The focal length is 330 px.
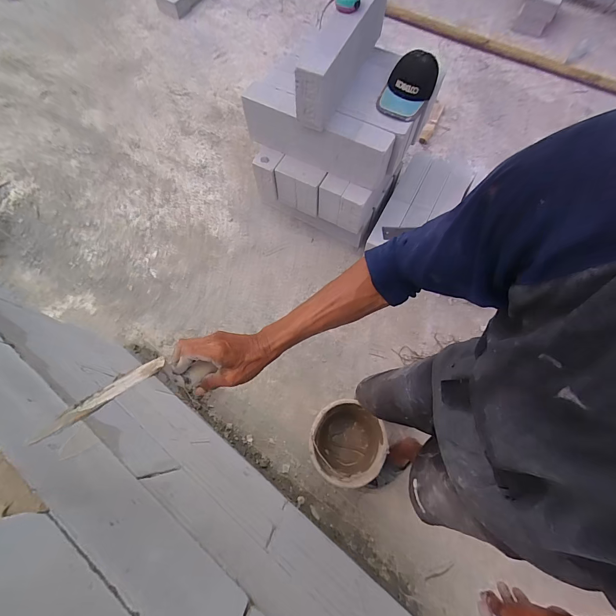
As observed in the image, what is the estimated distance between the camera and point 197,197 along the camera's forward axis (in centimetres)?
189.2

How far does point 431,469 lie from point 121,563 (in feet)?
2.211

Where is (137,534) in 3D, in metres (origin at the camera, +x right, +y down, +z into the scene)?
(-0.214, 0.285, 0.413)

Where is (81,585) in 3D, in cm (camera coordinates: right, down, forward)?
(-20.2, 24.8, 29.3)

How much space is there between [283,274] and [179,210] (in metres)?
0.740

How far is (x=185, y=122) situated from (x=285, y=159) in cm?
121.8

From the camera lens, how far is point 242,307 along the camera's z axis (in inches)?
63.08

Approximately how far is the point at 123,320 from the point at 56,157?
4.577ft

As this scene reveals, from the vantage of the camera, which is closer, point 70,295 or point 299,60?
point 299,60

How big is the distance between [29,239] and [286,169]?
4.843 ft

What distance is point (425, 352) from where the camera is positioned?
151.6 cm

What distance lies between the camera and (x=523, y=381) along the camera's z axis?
0.949 ft

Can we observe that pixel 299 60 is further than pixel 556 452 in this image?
Yes

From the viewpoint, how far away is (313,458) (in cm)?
118.5

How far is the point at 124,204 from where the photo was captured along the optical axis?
1.906 metres

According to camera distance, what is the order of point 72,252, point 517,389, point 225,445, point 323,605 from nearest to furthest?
point 517,389 → point 323,605 → point 225,445 → point 72,252

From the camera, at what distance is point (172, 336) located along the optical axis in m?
1.552

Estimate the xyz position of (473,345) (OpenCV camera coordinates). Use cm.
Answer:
(28.0, 6.3, 55.6)

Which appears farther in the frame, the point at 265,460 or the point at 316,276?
the point at 316,276

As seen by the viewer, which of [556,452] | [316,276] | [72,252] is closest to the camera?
[556,452]

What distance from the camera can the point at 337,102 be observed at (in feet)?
4.171

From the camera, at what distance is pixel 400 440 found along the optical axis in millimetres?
1346

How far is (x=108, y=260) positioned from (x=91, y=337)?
82.7 cm
